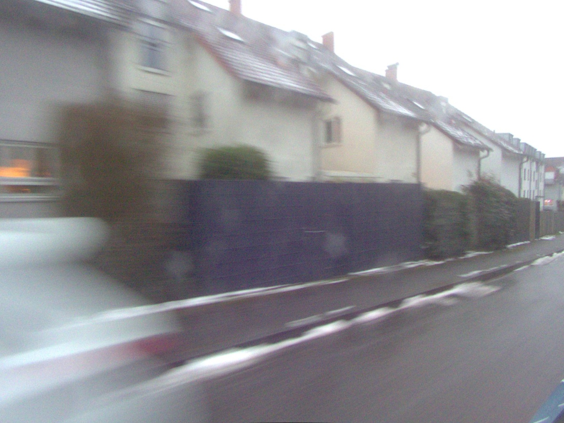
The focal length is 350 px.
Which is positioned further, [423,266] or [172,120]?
[423,266]

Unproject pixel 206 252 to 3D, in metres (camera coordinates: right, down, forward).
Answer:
(-1.08, 0.57, 5.05)

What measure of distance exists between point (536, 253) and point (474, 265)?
380cm

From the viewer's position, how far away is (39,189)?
1.66 metres

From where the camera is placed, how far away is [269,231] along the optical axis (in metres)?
5.82

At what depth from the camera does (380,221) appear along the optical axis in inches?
303

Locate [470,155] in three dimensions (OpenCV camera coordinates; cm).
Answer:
(1018, -291, 1860)

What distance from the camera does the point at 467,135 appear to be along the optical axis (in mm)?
18645

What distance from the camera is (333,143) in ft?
51.7

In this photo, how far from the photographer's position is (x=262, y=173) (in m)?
8.69

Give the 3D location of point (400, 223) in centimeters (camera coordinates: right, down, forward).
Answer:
(283, 28, 829)

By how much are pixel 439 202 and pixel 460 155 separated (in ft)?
32.6

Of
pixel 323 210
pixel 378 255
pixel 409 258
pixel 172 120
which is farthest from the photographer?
pixel 409 258

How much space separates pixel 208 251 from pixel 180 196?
3.82 feet

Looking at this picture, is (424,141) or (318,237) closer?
(318,237)

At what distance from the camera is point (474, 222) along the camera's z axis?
11.5 metres

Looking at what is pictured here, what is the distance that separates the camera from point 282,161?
10984mm

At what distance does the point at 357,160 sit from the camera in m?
14.6

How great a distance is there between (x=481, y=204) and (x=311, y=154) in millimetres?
6056

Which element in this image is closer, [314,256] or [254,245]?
[254,245]

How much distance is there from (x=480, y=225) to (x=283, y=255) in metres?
8.90

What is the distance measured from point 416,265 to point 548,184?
2613 inches

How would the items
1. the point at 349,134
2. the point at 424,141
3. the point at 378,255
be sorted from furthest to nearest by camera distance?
the point at 424,141, the point at 349,134, the point at 378,255
